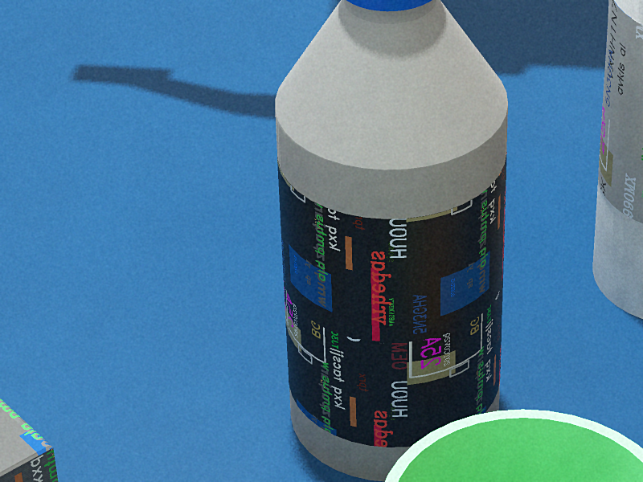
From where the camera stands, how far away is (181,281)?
29.71 inches

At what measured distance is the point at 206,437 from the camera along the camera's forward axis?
691mm

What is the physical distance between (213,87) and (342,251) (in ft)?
0.80

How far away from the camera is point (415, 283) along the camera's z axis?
62.4 cm

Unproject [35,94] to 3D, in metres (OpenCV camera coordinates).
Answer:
(-0.114, -0.058, 0.851)

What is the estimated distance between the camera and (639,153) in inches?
27.29

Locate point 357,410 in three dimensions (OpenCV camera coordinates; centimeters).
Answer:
(1.1, 5.2, 65.7)

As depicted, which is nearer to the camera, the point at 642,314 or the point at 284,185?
the point at 284,185

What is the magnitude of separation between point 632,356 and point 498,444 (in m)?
0.20

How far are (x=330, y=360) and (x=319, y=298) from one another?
0.02m

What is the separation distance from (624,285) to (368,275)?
139mm

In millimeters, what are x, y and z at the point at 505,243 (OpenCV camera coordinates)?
(66, 1, 767)

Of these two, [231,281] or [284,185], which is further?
[231,281]

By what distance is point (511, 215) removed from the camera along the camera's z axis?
0.78 meters

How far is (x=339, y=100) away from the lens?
600 millimetres

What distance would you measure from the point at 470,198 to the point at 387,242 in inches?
1.06

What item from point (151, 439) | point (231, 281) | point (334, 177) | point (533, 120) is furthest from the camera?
point (533, 120)

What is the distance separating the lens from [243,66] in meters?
0.86

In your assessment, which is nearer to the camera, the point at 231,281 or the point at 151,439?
the point at 151,439

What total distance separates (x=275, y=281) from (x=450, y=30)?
6.88 inches

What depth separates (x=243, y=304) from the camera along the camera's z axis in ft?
2.44

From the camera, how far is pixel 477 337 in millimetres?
650

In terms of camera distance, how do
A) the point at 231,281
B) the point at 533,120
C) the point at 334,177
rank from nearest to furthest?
the point at 334,177
the point at 231,281
the point at 533,120
